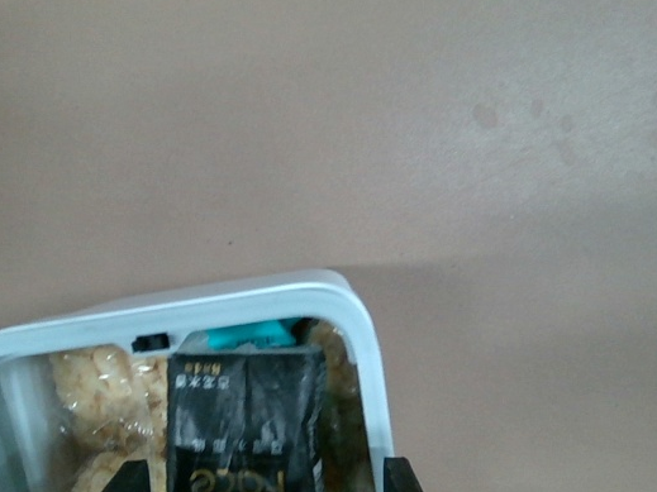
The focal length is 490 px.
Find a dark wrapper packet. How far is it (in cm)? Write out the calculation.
Pixel: (243, 464)
Edges: (167, 463), (319, 461)
Apparent span = √((319 - 167)² + (463 - 461)²) = 152 px
Real span ≈ 5.3 cm
Depth = focal length · real span / apparent span = 490 · 5.3 / 152 = 17.1 cm
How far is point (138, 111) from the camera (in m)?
0.268
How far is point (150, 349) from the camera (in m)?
0.164
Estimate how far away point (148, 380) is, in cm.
19.1
